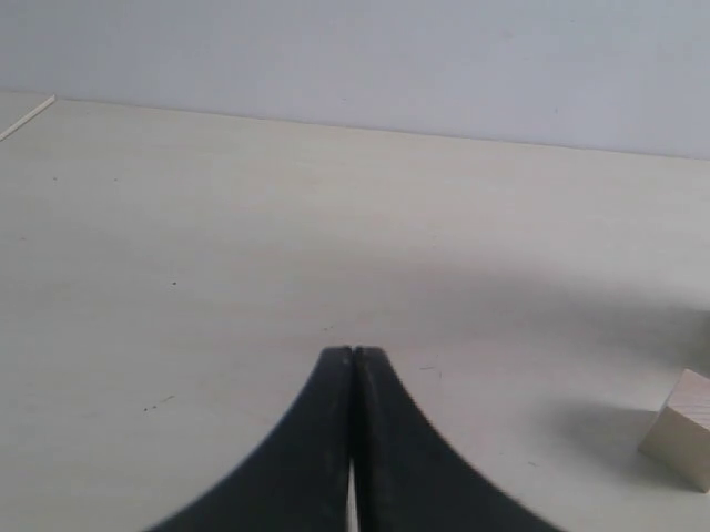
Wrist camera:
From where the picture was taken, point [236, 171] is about 576 millimetres away.
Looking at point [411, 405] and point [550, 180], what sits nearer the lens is point [411, 405].
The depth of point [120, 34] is 650 millimetres.
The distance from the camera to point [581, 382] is 365 millimetres.
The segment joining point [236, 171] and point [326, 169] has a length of 96 millimetres.
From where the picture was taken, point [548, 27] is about 612 millimetres away.
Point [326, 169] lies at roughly 594 millimetres from the camera.
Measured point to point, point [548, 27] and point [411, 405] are 619 millimetres apart.
